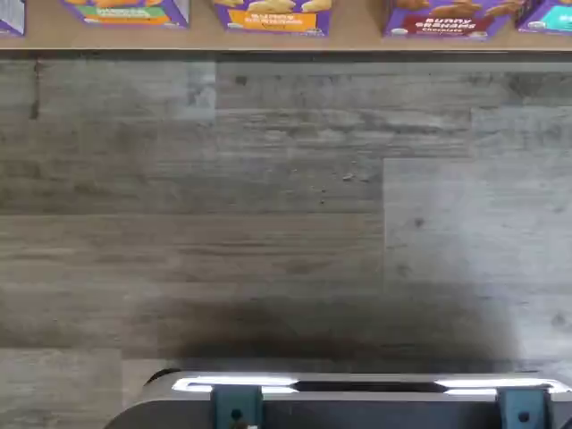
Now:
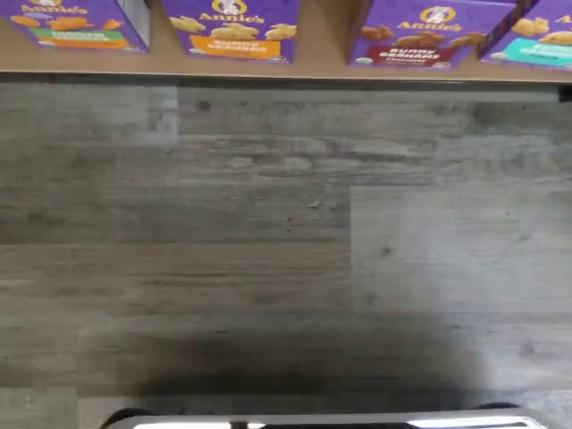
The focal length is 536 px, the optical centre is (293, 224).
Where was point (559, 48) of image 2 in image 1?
out of view
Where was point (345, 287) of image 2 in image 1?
[377, 257]
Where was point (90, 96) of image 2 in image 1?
[132, 72]
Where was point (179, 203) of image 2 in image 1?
[216, 175]
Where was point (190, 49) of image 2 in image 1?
[228, 23]
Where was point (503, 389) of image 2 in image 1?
[533, 358]
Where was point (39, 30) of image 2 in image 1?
[85, 8]
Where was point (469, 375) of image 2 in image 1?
[500, 345]
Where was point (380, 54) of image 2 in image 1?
[415, 25]
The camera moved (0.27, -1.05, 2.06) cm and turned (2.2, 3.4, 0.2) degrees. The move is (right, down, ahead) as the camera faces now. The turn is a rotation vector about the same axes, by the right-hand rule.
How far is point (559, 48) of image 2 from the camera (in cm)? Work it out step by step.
In image 1: out of view, so can't triangulate
Depth ~ 66.7 cm
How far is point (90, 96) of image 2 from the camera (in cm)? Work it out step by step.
In image 1: (132, 72)
Lens distortion: small
Corrected for the turn = (132, 72) rotated by (-2.2, -3.4, -0.2) degrees = (98, 92)
Disparity in x = 98 - 90 = 8 px, too small to triangulate
Depth ~ 76.8 cm
